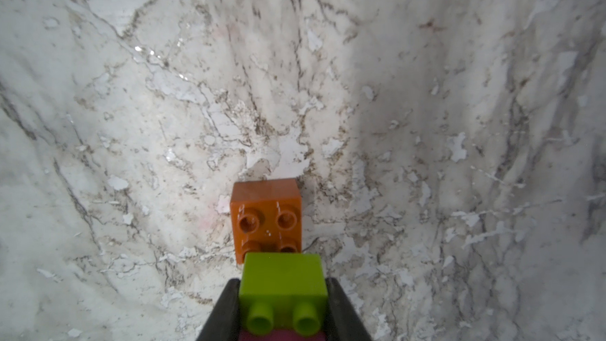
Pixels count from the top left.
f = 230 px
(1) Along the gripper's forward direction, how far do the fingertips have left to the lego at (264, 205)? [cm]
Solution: roughly 2.1 cm
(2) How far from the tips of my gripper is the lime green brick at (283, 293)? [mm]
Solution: roughly 17 mm
